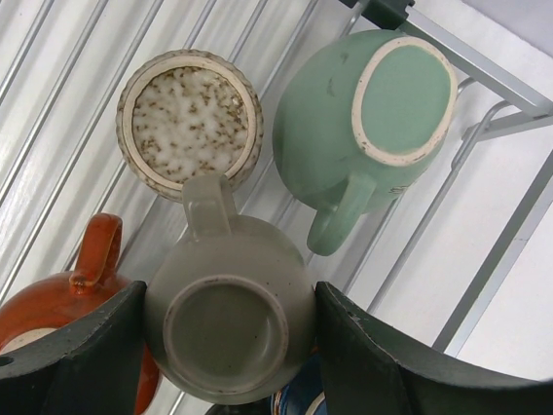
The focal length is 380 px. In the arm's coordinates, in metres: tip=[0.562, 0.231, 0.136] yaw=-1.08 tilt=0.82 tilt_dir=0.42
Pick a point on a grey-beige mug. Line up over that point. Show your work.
Grey-beige mug: pixel (230, 304)
Spot straight below the gripper: (232, 288)
Offset right in the image ≈ -0.003 m
Offset up in the image ≈ 0.003 m
Image right, in the arm's axes = (cos(yaw), sin(yaw)) = (cos(-1.08), sin(-1.08)) = (0.471, -0.882)
Image up, in the arm's axes = (-sin(yaw), cos(yaw)) = (0.882, 0.471)
Move = offset right * image right + offset up * image up = -0.003 * (0.471, -0.882) + 0.003 * (0.882, 0.471) = (0.001, 0.004) m
Goal = tip + move = (0.562, 0.231) + (0.001, 0.004) = (0.563, 0.235) m
Distance to move = sqrt(0.001^2 + 0.004^2) = 0.004 m
Lined up already (within 0.02 m)? 0.004 < 0.02, so yes
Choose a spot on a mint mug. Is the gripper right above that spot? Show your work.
Mint mug: pixel (362, 117)
Spot straight below the gripper: (232, 288)
Offset right in the image ≈ 0.051 m
Offset up in the image ≈ 0.068 m
Image right, in the arm's axes = (cos(yaw), sin(yaw)) = (cos(-1.08), sin(-1.08)) = (0.471, -0.882)
Image up, in the arm's axes = (-sin(yaw), cos(yaw)) = (0.882, 0.471)
Move = offset right * image right + offset up * image up = 0.051 * (0.471, -0.882) + 0.068 * (0.882, 0.471) = (0.084, -0.013) m
Goal = tip + move = (0.562, 0.231) + (0.084, -0.013) = (0.646, 0.218) m
Distance to move = sqrt(0.084^2 + (-0.013)^2) = 0.085 m
Lined up (within 0.02 m)? 0.085 >= 0.02, so no
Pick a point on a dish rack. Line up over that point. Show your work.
Dish rack: pixel (29, 75)
Spot straight below the gripper: (232, 288)
Offset right in the image ≈ -0.122 m
Offset up in the image ≈ 0.116 m
Image right, in the arm's axes = (cos(yaw), sin(yaw)) = (cos(-1.08), sin(-1.08)) = (0.471, -0.882)
Image up, in the arm's axes = (-sin(yaw), cos(yaw)) = (0.882, 0.471)
Move = offset right * image right + offset up * image up = -0.122 * (0.471, -0.882) + 0.116 * (0.882, 0.471) = (0.045, 0.162) m
Goal = tip + move = (0.562, 0.231) + (0.045, 0.162) = (0.607, 0.393) m
Distance to move = sqrt(0.045^2 + 0.162^2) = 0.168 m
Lined up already (within 0.02 m)? 0.168 >= 0.02, so no
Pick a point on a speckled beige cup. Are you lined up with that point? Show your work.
Speckled beige cup: pixel (219, 136)
Spot straight below the gripper: (232, 288)
Offset right in the image ≈ -0.005 m
Offset up in the image ≈ 0.064 m
Image right, in the arm's axes = (cos(yaw), sin(yaw)) = (cos(-1.08), sin(-1.08)) = (0.471, -0.882)
Image up, in the arm's axes = (-sin(yaw), cos(yaw)) = (0.882, 0.471)
Move = offset right * image right + offset up * image up = -0.005 * (0.471, -0.882) + 0.064 * (0.882, 0.471) = (0.054, 0.035) m
Goal = tip + move = (0.562, 0.231) + (0.054, 0.035) = (0.616, 0.266) m
Distance to move = sqrt(0.054^2 + 0.035^2) = 0.064 m
Lined up (within 0.02 m)? 0.064 >= 0.02, so no
